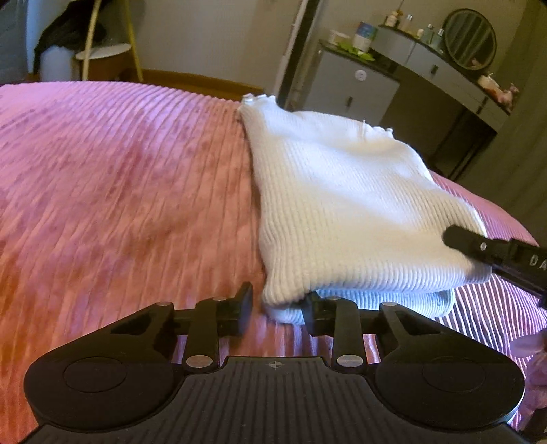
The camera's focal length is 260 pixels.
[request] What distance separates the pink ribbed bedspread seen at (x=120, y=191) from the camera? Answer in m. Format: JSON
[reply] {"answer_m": 0.180}
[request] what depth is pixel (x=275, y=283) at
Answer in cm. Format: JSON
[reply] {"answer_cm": 12.3}
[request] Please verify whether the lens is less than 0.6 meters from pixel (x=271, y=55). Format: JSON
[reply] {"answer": false}
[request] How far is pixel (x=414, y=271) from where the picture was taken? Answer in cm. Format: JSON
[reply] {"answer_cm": 13.7}
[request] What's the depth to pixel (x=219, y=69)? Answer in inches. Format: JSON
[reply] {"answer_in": 55.1}
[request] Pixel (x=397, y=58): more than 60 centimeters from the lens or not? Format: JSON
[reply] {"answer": true}
